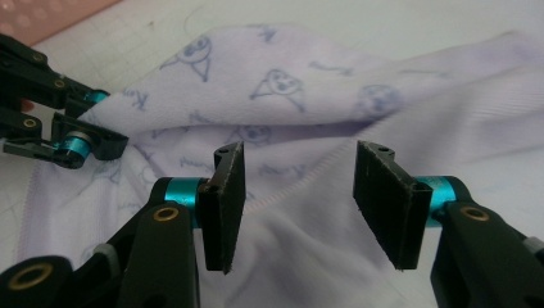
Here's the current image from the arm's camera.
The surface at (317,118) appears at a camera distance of 0.175 m.
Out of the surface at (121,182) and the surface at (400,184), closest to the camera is the surface at (400,184).
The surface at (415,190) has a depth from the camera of 0.071 m.
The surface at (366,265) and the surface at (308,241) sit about 0.031 m from each other.
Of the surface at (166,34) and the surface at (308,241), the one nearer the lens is the surface at (308,241).
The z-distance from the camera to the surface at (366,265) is 0.140 m.
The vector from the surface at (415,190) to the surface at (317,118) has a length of 0.109 m.
